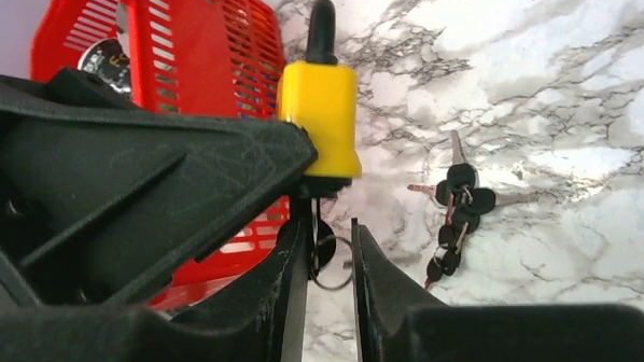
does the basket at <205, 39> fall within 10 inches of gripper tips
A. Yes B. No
B.
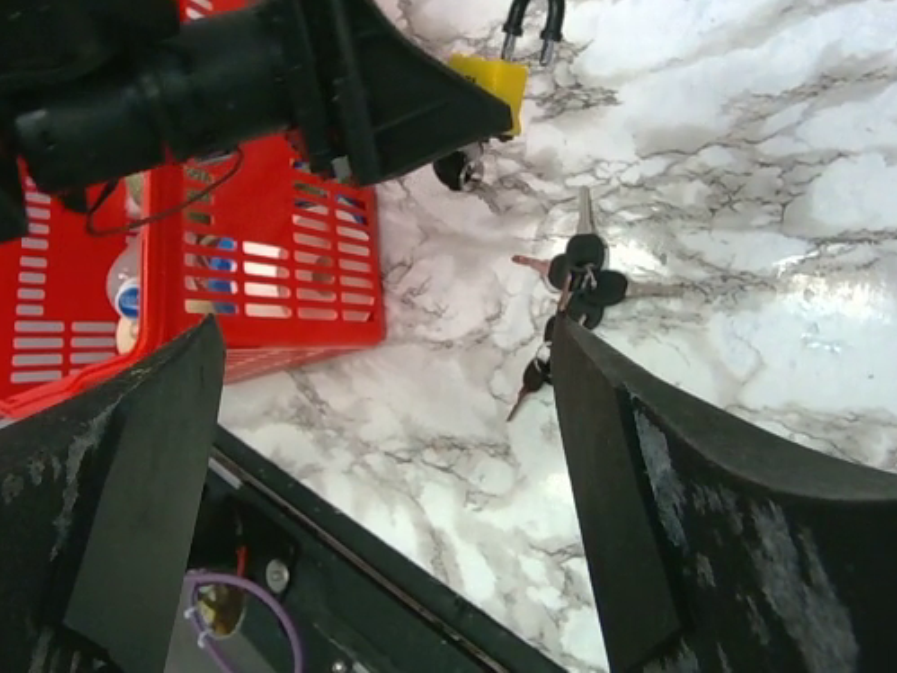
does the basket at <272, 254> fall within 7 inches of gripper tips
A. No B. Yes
A.
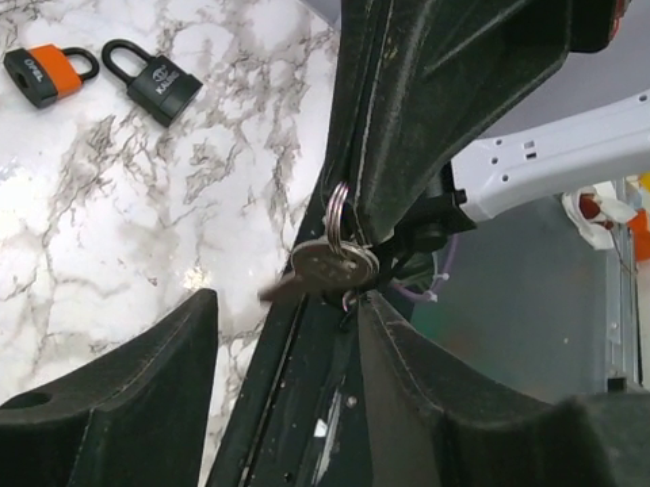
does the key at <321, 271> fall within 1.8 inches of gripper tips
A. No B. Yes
B.
